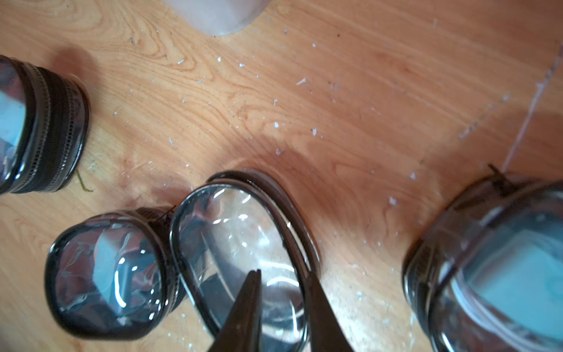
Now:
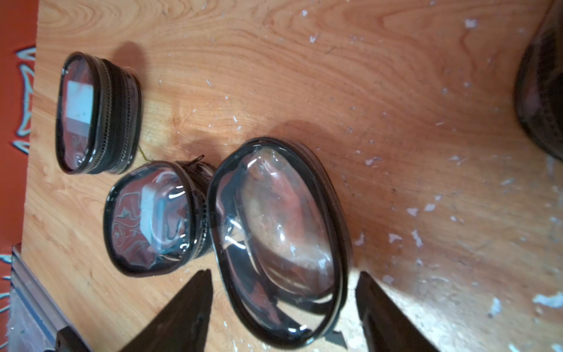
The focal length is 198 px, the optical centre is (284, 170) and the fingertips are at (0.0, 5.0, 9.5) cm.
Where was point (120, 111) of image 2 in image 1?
[60, 129]
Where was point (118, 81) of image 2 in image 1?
[61, 99]
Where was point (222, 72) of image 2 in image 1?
[187, 138]
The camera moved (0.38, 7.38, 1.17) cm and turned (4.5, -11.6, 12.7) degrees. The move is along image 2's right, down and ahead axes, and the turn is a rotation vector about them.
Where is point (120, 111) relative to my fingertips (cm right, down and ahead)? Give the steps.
In image 1: (60, 129)
Lens distortion: small
Corrected for the turn = (60, 129) rotated by (-4.5, 11.6, -12.7) degrees = (134, 188)
Shift in y = 188 - 111 = 77 px
Pixels from centre = 188 - 170 = 18 px
Depth = (focal length · move down - pixels from centre · move ahead) / shift = (198 · 7.38 - 18 · 1.17) / 77 = (1461.24 - 21.06) / 77 = 1440.18 / 77 = 18.7 cm
Right of the camera ≈ -15.6 cm
Down from the camera ≈ -5.3 cm
From the fingertips = (right, down, depth) - fingertips = (-15.6, -5.3, 18.7) - (0.0, 5.0, 9.5) = (-15.6, -10.3, 9.2) cm
Between the fingers? no
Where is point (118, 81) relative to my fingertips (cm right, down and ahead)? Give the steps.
In image 1: (61, 99)
Lens distortion: small
Corrected for the turn = (61, 99) rotated by (-4.5, 11.6, -12.7) degrees = (132, 164)
Shift in y = 164 - 81 = 83 px
Pixels from centre = 164 - 170 = -6 px
Depth = (focal length · move down - pixels from centre · move ahead) / shift = (198 · 7.38 - (-6) · 1.17) / 83 = (1461.24 - (-7.02)) / 83 = 1468.26 / 83 = 17.7 cm
Right of the camera ≈ -14.9 cm
Down from the camera ≈ -7.5 cm
From the fingertips = (right, down, depth) - fingertips = (-14.9, -7.5, 17.7) - (0.0, 5.0, 9.5) = (-14.9, -12.5, 8.2) cm
Between the fingers? no
